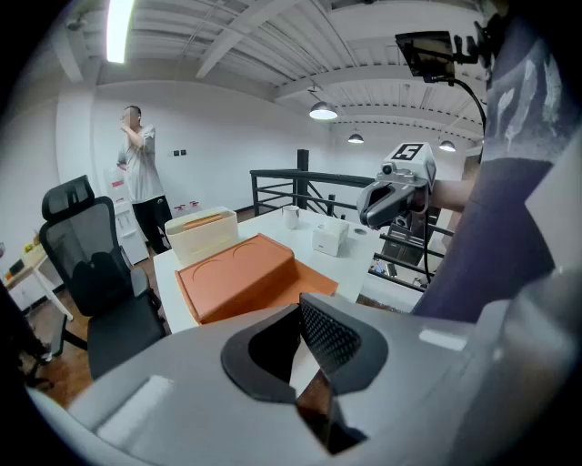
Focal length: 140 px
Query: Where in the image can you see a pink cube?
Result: This photo doesn't show any pink cube.
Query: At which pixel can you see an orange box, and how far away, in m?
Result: (241, 278), 0.28 m
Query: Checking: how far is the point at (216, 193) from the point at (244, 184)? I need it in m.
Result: Approximately 0.60 m.
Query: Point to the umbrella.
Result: I can't tell, because I don't see any umbrella.
